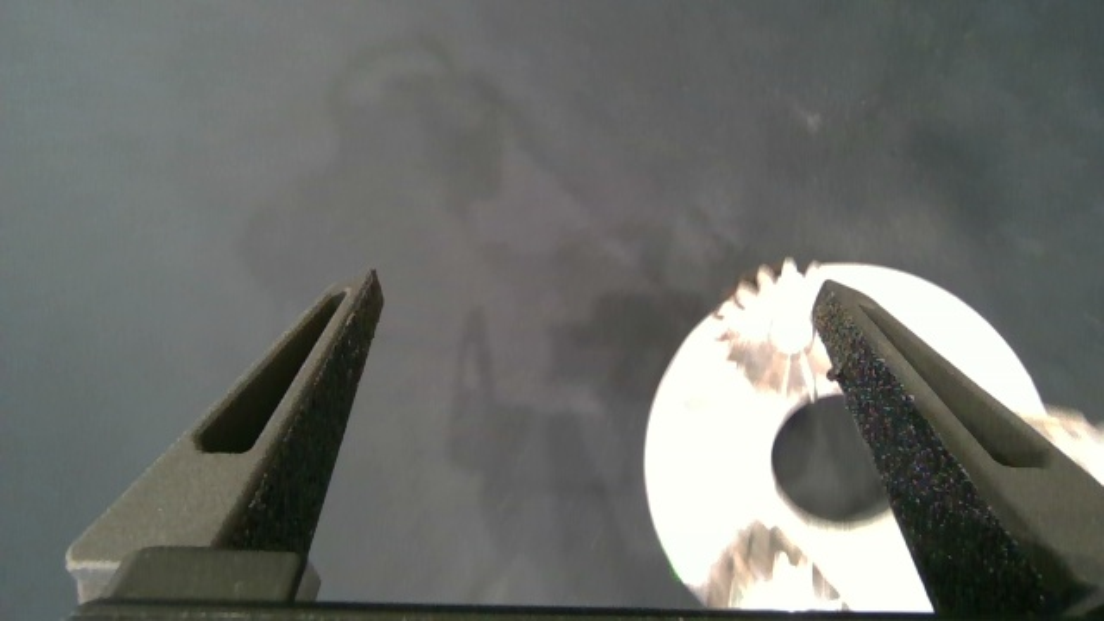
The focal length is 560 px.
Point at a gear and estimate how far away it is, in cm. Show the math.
Pixel: (777, 347)
Edges: (763, 265), (778, 392)
Apparent size = √((778 − 763)² + (392 − 265)²) = 128 px
Actual size ≈ 4.6 cm
Depth = focal length × actual size / apparent size = 560 × 4.6 / 128 = 20.1 cm
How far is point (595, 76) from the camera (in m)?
0.212
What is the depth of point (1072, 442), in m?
0.162
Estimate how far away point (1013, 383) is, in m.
0.191
